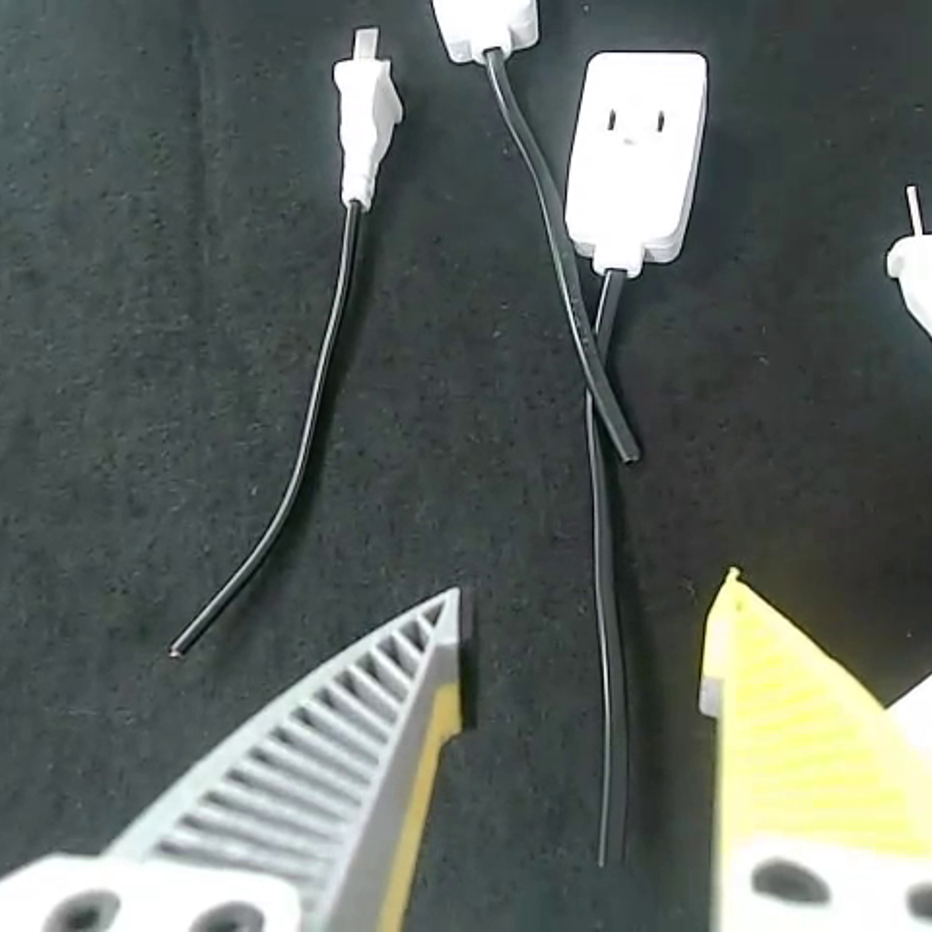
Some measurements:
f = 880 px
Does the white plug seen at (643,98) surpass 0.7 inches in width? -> yes
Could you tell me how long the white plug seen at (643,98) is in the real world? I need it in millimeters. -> It measures roughly 55 millimeters.
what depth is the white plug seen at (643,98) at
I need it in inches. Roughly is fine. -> 9 inches, roughly.
